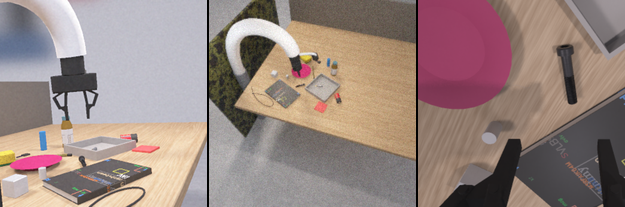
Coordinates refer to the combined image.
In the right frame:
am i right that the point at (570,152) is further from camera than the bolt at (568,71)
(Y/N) Y.
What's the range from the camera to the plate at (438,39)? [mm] 261 mm.
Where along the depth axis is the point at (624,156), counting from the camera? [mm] 276 mm.
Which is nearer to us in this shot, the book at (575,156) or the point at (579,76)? The point at (579,76).
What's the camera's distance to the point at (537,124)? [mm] 295 mm.
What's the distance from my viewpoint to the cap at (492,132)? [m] 0.286 m.
